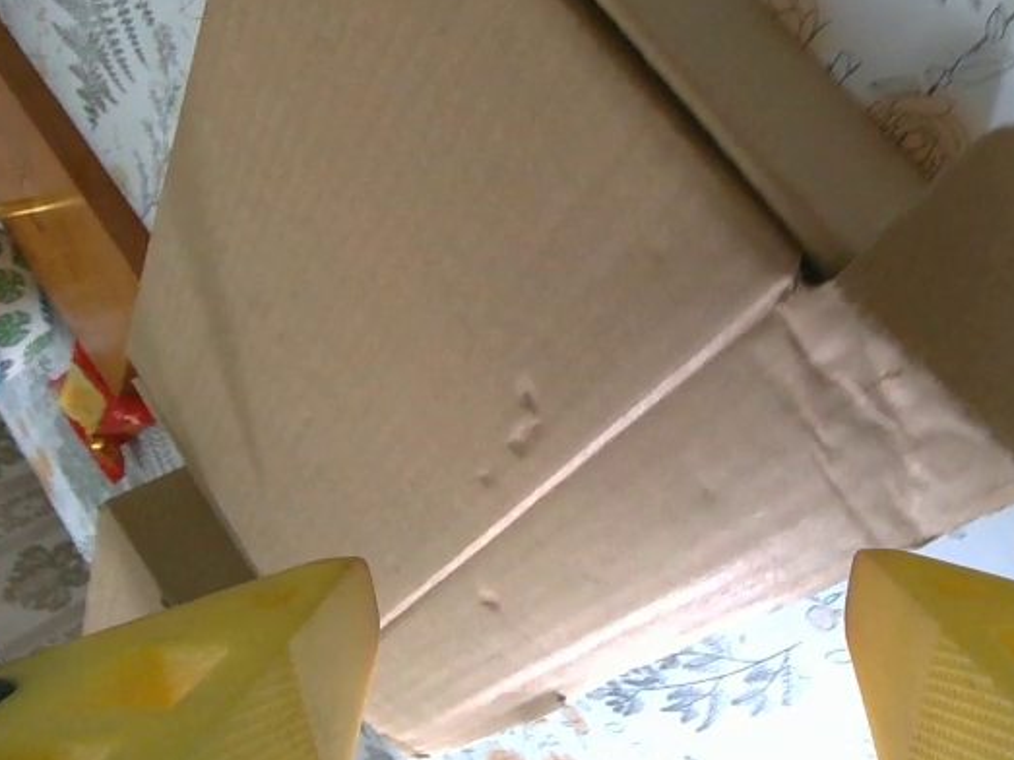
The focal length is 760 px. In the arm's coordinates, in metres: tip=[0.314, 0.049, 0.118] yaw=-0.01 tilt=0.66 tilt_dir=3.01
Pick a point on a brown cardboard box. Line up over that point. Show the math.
Brown cardboard box: at (477, 330)
Spot straight below the gripper: (782, 427)
Error right in the image ≈ -0.074 m
Error up in the image ≈ 0.000 m
Image right, in the arm's axes = (cos(yaw), sin(yaw)) = (cos(-0.01), sin(-0.01)) = (1.000, -0.010)
Image up, in the arm's axes = (-sin(yaw), cos(yaw)) = (0.010, 1.000)
Move = error right × image right + error up × image up = -0.074 × (1.000, -0.010) + 0.000 × (0.010, 1.000) = (-0.074, 0.001) m
Goal = tip + move = (0.314, 0.049) + (-0.074, 0.001) = (0.240, 0.050) m
Distance to move = √((-0.074)² + 0.001²) = 0.074 m
Lined up to begin with (within 0.02 m)? 0.074 ≥ 0.02, so no
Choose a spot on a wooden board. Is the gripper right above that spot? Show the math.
Wooden board: at (82, 249)
Spot straight below the gripper: (782, 427)
Error right in the image ≈ -0.411 m
Error up in the image ≈ -0.044 m (measured parallel to the ground, though from here the point appears above the landing spot)
Image right, in the arm's axes = (cos(yaw), sin(yaw)) = (cos(-0.01), sin(-0.01)) = (1.000, -0.010)
Image up, in the arm's axes = (-sin(yaw), cos(yaw)) = (0.010, 1.000)
Move = error right × image right + error up × image up = -0.411 × (1.000, -0.010) + (-0.044) × (0.010, 1.000) = (-0.411, -0.040) m
Goal = tip + move = (0.314, 0.049) + (-0.411, -0.040) = (-0.097, 0.009) m
Distance to move = √((-0.411)² + (-0.040)²) = 0.413 m
Lined up (within 0.02 m)? 0.413 ≥ 0.02, so no
